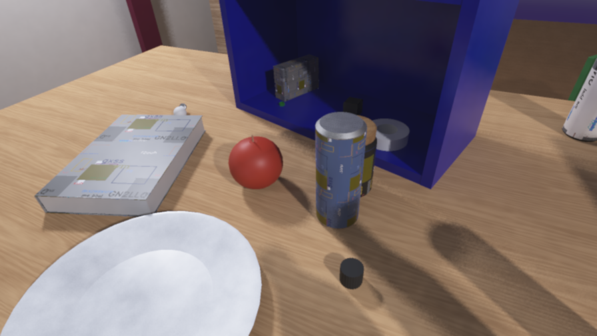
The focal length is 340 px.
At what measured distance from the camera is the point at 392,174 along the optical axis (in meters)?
0.490

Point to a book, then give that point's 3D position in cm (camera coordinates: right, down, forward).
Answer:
[124, 167], at (-24.5, 0.0, 47.4)

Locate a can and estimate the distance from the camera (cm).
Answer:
[339,168], 34.9 cm

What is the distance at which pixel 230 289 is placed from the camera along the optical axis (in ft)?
1.099

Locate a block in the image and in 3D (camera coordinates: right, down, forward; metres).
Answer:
[353, 105], at (0.095, -0.108, 0.583)

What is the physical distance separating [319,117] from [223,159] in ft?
0.616

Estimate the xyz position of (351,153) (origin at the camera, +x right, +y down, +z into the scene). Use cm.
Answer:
(5.3, -1.5, 33.9)

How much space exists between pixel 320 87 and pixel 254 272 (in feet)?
1.539

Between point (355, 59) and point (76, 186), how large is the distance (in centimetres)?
50.7

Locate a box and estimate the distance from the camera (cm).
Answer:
(296, 77), 65.1 cm

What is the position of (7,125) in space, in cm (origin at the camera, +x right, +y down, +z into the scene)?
(-56.6, -8.2, 65.5)

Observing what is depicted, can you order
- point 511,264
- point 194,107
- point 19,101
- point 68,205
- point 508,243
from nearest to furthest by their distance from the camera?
point 511,264 → point 508,243 → point 68,205 → point 194,107 → point 19,101

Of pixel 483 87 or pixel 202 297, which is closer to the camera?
pixel 202 297

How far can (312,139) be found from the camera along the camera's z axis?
57.2 centimetres

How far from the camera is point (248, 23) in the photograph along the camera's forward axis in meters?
0.607

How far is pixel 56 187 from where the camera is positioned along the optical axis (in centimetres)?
44.3

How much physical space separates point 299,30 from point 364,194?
42.3cm

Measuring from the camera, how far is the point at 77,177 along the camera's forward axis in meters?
0.461

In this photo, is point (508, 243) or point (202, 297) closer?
point (202, 297)

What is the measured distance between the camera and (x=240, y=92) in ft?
2.142

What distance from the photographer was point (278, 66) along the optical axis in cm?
63.4
